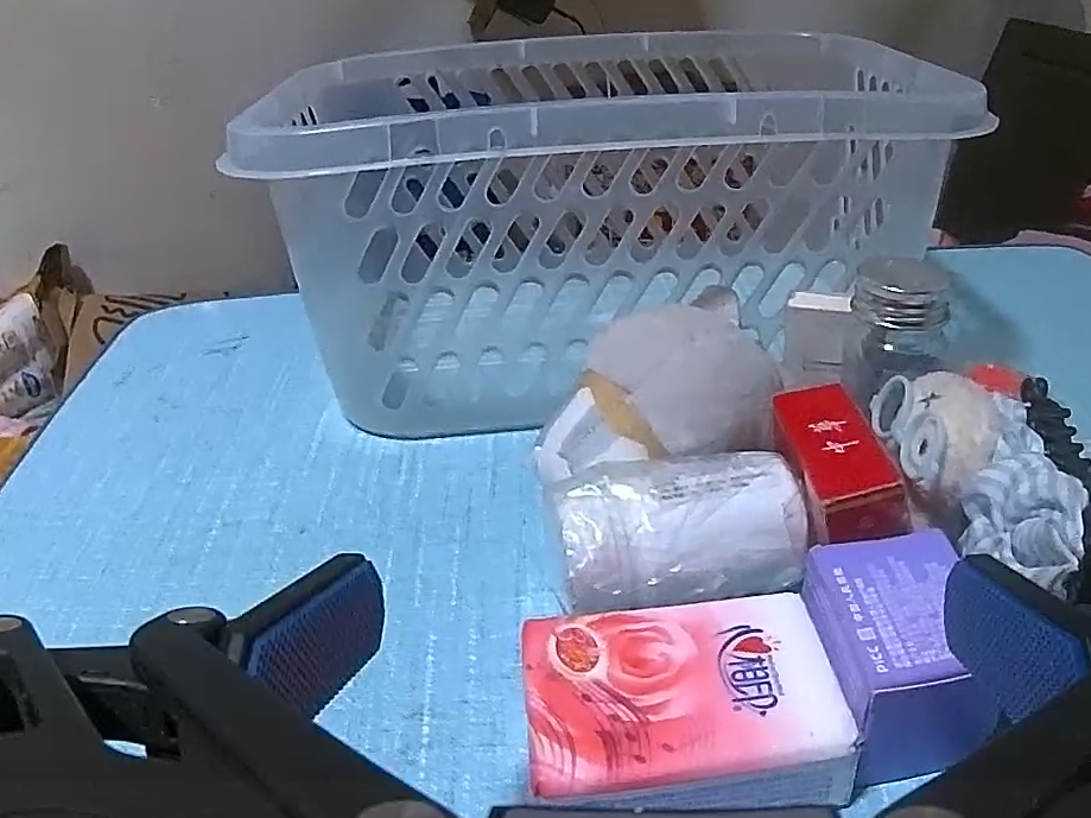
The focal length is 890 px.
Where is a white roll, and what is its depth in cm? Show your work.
Location: (690, 528)
Endpoints: (557, 543), (805, 516)
Apparent size = √((805 − 557)² + (543 − 516)²) = 249 px
Real size ≈ 6.1 cm
Depth = focal length × real size ÷ apparent size = 890 × 6.1 ÷ 249 = 21.8 cm
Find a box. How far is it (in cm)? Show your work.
Location: (854, 486)
Endpoints: (800, 478), (881, 447)
Apparent size = √((881 − 800)² + (478 − 447)²) = 87 px
Real size ≈ 2.3 cm
Depth = focal length × real size ÷ apparent size = 890 × 2.3 ÷ 87 = 23.5 cm
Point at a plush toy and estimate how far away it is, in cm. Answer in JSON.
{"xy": [940, 422], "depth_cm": 22.4}
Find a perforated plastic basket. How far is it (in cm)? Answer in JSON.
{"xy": [471, 202], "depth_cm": 27.3}
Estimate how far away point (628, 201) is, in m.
0.280
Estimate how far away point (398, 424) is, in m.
0.320
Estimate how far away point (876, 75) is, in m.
0.364
